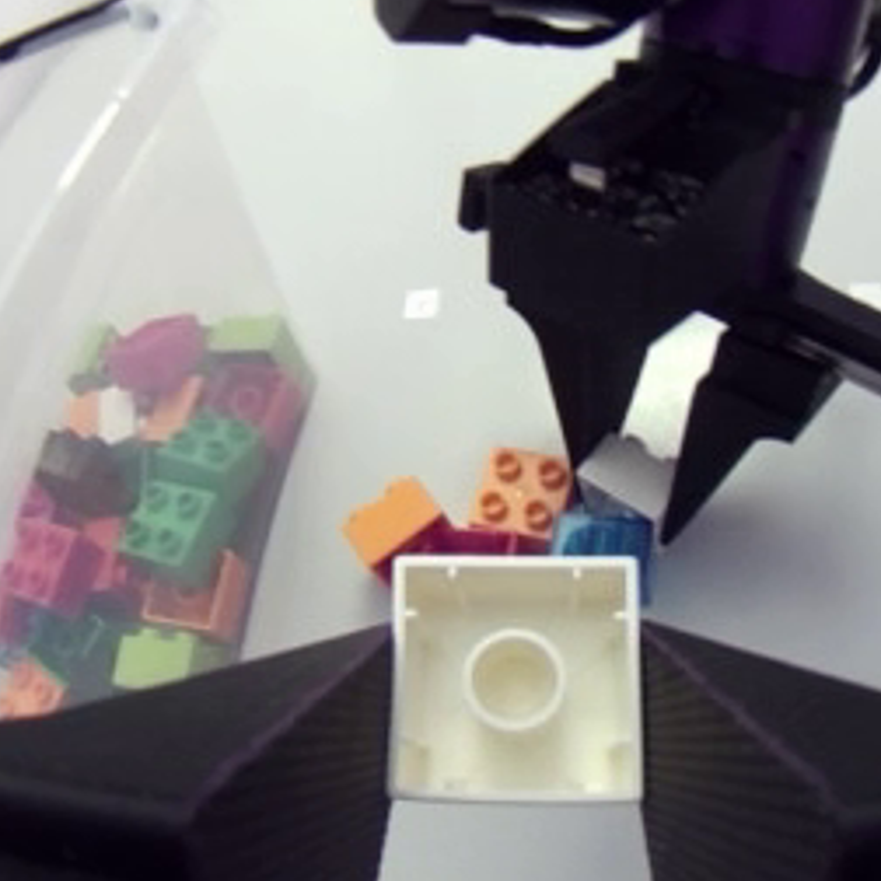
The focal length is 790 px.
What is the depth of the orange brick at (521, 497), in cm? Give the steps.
True span ≈ 3.0 cm
Edges: (513, 532), (532, 451)
Span in pixels = √((532 − 513)² + (532 − 451)²) = 83 px
Depth = focal length × true span / span in pixels = 790 × 3.0 / 83 = 28.6 cm
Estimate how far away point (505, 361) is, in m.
0.33
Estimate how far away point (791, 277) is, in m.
0.20
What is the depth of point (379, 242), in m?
0.38
